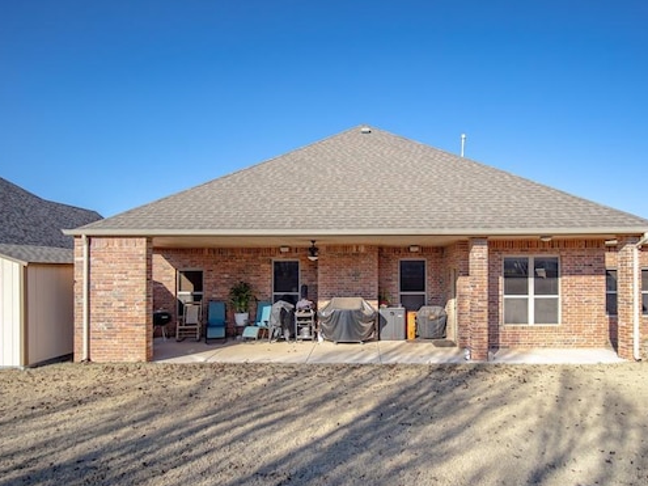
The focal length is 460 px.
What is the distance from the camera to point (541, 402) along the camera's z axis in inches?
254

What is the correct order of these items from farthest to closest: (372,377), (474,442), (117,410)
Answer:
(372,377) > (117,410) > (474,442)

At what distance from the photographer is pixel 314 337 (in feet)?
39.2

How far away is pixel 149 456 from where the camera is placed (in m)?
4.92

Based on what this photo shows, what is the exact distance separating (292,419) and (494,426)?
253 cm

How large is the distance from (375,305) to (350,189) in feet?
10.3

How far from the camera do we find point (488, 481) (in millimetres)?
4154

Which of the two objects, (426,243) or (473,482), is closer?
(473,482)

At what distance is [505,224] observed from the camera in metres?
8.98

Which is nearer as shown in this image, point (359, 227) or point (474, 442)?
point (474, 442)

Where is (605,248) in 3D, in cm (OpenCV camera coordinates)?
(658, 12, 1040)

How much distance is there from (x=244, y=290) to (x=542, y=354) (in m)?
7.51

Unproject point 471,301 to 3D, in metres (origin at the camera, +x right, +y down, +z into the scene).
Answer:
(2.99, 1.19, 9.17)

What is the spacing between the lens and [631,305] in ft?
29.4

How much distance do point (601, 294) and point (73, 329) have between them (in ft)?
37.8

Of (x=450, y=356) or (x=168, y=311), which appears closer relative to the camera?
(x=450, y=356)

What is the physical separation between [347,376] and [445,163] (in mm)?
6620

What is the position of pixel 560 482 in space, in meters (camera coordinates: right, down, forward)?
(2.18, 2.20, 4.10)

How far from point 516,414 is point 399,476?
2.48 meters

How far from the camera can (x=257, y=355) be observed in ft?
33.4

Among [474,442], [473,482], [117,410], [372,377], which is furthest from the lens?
[372,377]

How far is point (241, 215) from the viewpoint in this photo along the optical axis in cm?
986

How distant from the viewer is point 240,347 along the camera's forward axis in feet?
36.7
